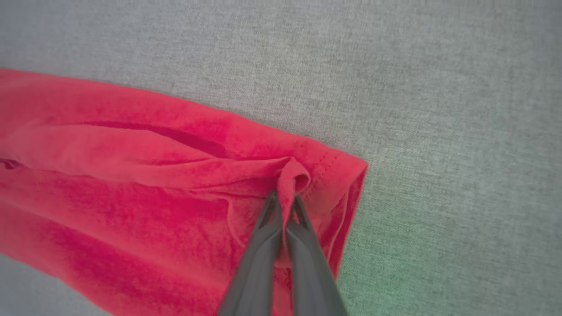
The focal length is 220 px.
Q: How far is the surface at [516, 63] from me, looking through this camera?
A: 4.0 inches
Q: How far is the surface at [178, 208] from me, looking through this camera?
A: 4.6 inches
Q: How far is the surface at [318, 84] from me, looking through this camera?
A: 4.6 inches
Q: How far is the surface at [471, 218] from me, looking through this camera?
A: 3.8 inches
Q: How far is the surface at [217, 88] from me, looking through this camera?
A: 5.0 inches
Q: How far is the surface at [518, 205] from me, looking through this camera?
A: 3.7 inches
